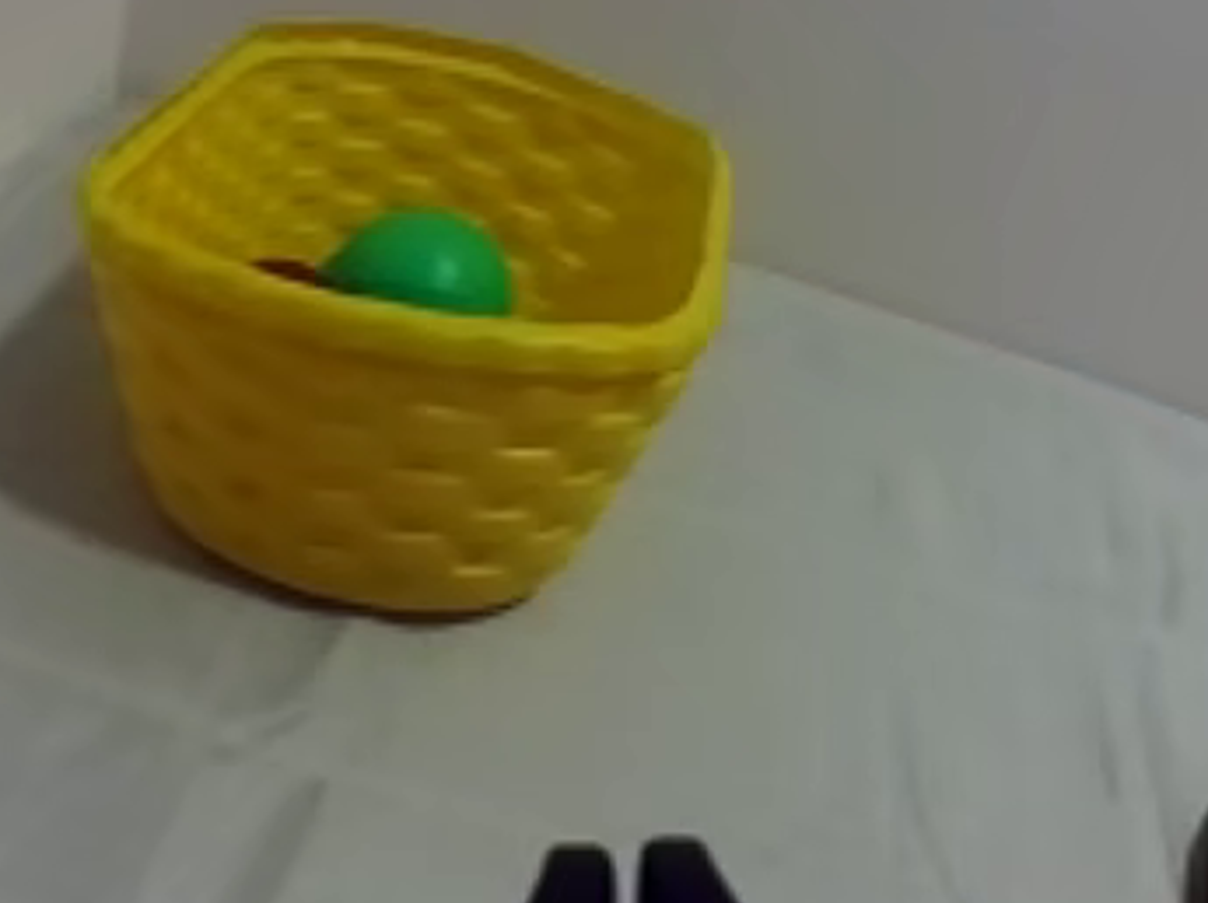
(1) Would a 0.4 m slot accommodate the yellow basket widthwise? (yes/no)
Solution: Yes.
